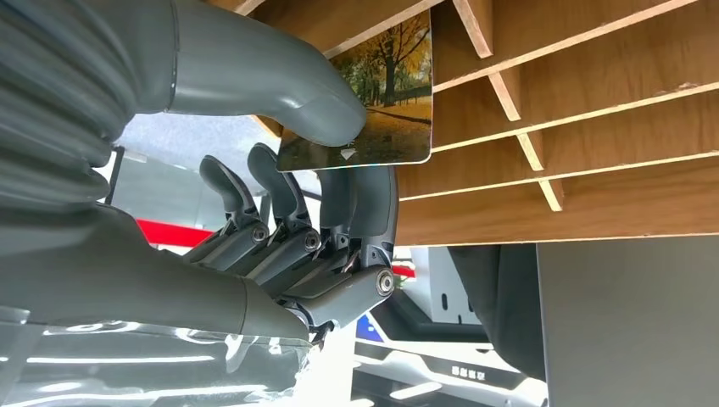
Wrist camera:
1. How far away does the spot at (516, 235) sit from the point where this was shot?
A: 17.1 cm
B: 8.7 cm
C: 33.6 cm
D: 4.4 cm
A
2. How far off is the spot at (615, 159) from whoever took this picture?
A: 12.4 cm
B: 7.6 cm
A
3. Give the depth of the spot at (443, 175) relative to the camera.
A: 6.5 cm
B: 17.1 cm
C: 10.6 cm
B
4. between the spot at (504, 225) and the spot at (587, 153) which is further from camera
A: the spot at (587, 153)
B: the spot at (504, 225)
B
5. How far would I have to move to get from the spot at (443, 175) to the spot at (672, 127) in a straight line?
A: 12.4 cm
B: 8.2 cm
C: 18.9 cm
B
6. So how far away from us is the spot at (582, 137) in this picture?
A: 13.3 cm
B: 8.4 cm
C: 3.3 cm
D: 5.2 cm
A
7. How far away does the spot at (672, 127) sit from the point where this was shot?
A: 7.0 cm
B: 4.3 cm
C: 11.5 cm
D: 18.7 cm
C
8. Estimate how far the spot at (615, 159) lies from the spot at (504, 225) in the physical scene.
A: 6.0 cm
B: 3.2 cm
A
